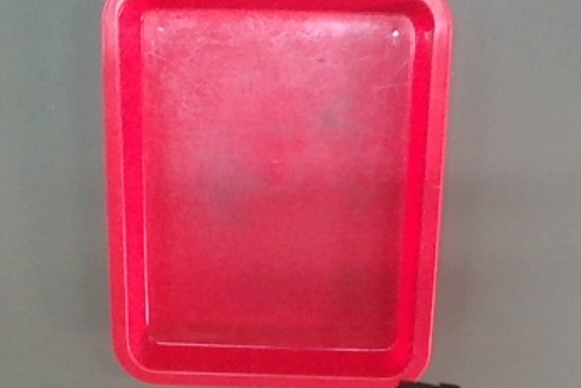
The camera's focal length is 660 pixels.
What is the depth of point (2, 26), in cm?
52.9
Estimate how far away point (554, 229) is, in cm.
54.8
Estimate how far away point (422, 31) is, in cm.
50.7
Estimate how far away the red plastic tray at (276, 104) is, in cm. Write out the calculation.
Physical span ≈ 26.3 cm
Edges: (107, 178), (441, 185)
Apparent span = sqrt((441 - 107)^2 + (185 - 178)^2) = 334 px
Distance = focal length * physical span / apparent span = 660 * 26.3 / 334 = 52.0 cm
